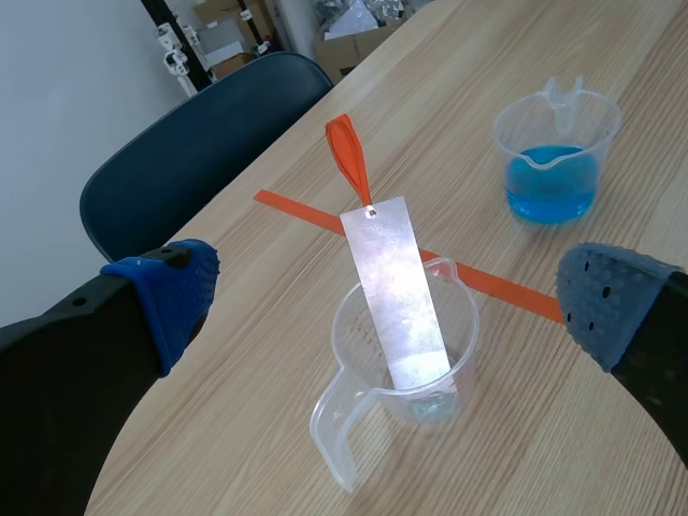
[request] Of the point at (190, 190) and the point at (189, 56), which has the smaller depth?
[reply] The point at (190, 190)
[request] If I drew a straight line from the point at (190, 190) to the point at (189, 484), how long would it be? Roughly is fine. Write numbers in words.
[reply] Four hundred thirty-eight millimetres
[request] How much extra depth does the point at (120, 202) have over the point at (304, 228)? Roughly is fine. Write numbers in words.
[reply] One hundred two millimetres
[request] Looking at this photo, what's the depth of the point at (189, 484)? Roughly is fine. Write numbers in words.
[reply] Three hundred thirty-one millimetres
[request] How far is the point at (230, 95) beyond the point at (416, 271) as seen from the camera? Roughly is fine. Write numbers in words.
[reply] Three hundred eighty-three millimetres
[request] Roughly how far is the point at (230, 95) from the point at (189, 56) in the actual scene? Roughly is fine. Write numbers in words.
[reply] One thousand three hundred twenty-eight millimetres
